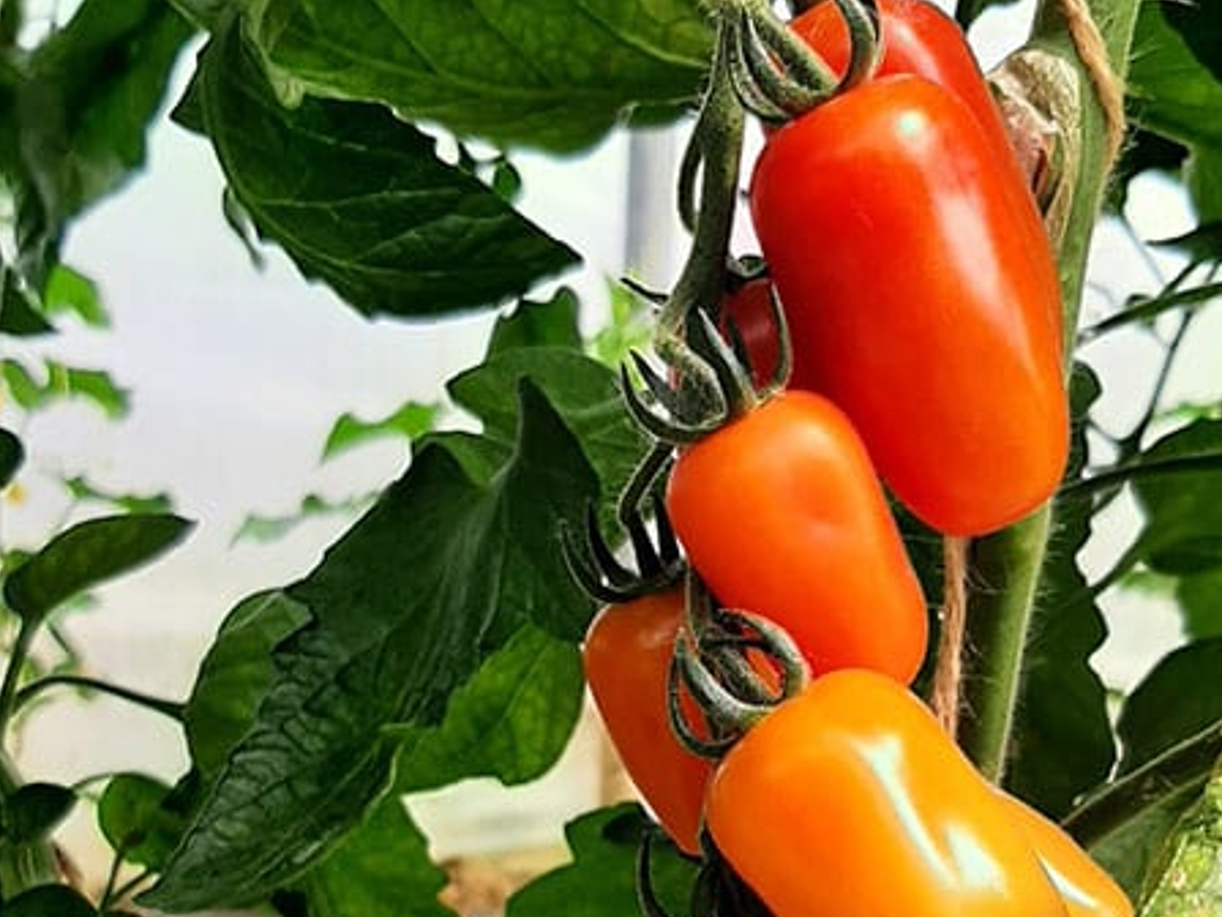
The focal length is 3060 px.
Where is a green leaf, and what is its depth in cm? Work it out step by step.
Pixel: (388, 648)
Opposite edges: (186, 904), (563, 424)
Size in pixels = √((563 − 186)² + (904 − 424)²) = 610 px
True size ≈ 11.2 cm
Depth = focal length × true size ÷ size in pixels = 3060 × 11.2 ÷ 610 = 56.2 cm
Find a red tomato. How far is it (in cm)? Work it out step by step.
Pixel: (920, 296)
Opposite edges: (838, 99), (1002, 525)
Size in pixels = √((1002 − 838)² + (525 − 99)²) = 456 px
True size ≈ 6.4 cm
Depth = focal length × true size ÷ size in pixels = 3060 × 6.4 ÷ 456 = 42.9 cm
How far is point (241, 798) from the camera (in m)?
0.553
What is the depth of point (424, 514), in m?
0.590
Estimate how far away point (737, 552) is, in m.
0.417
